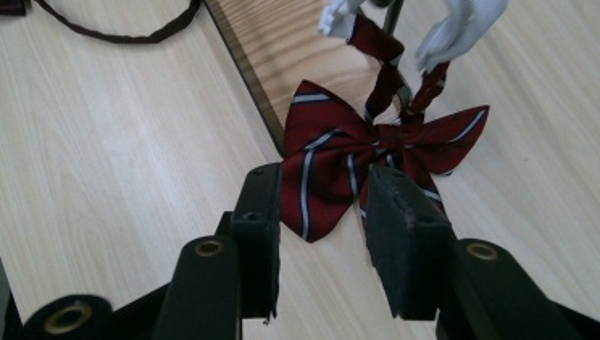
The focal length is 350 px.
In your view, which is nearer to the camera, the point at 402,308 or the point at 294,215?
the point at 402,308

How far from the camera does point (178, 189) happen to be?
26.4 cm

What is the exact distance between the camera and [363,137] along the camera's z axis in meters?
0.215

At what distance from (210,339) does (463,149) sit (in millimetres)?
226

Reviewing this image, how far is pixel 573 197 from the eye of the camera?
0.835ft

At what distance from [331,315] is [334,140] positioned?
0.407ft

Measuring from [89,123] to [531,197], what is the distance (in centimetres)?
34.0

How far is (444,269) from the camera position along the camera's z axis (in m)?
0.071

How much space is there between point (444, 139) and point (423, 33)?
101mm

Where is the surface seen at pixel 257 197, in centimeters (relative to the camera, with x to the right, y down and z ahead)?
(-1.0, 0.6, 8.1)

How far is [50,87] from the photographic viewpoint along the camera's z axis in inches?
10.99

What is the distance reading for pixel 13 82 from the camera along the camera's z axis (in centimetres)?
28.1

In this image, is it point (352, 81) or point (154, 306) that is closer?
point (154, 306)

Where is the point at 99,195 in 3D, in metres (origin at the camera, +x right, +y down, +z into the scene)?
(-0.156, 0.020, 0.266)

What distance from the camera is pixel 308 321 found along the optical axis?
249 millimetres

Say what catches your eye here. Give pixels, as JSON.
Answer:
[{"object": "striped bow tie", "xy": [368, 161]}]

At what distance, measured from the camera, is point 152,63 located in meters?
0.278
